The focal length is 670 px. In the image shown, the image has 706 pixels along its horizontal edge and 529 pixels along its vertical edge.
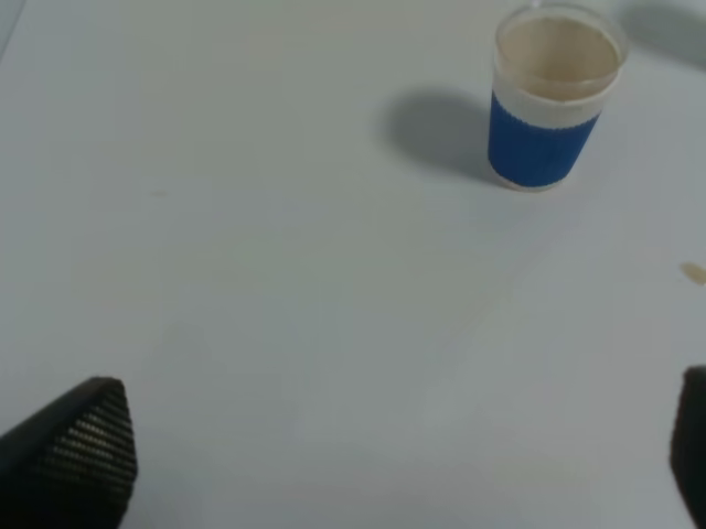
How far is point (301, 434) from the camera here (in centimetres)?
33.2

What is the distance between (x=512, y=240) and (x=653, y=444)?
0.139 m

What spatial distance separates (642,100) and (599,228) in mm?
127

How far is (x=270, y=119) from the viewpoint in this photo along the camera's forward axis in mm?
475

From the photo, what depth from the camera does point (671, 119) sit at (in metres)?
0.467

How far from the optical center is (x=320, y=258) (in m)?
0.403

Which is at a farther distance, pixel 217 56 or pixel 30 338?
pixel 217 56

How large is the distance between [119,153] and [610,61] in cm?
31.5

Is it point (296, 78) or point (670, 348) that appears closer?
point (670, 348)

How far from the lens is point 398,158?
1.485ft

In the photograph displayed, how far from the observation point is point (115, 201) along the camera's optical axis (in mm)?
436

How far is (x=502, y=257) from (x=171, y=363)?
199 mm

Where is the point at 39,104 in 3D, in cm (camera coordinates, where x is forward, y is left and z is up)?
(49.2, 22.7, 11.4)

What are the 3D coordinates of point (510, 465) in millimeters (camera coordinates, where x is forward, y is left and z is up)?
(319, -75, -97)

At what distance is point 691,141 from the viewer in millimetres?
454

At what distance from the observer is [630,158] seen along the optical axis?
0.448 meters

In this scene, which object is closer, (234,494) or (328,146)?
(234,494)

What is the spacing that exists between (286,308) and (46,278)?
0.144m

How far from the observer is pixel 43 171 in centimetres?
45.3

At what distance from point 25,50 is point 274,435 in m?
0.381

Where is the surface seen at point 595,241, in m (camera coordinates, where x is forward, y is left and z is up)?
(0.405, -0.146, 0.011)
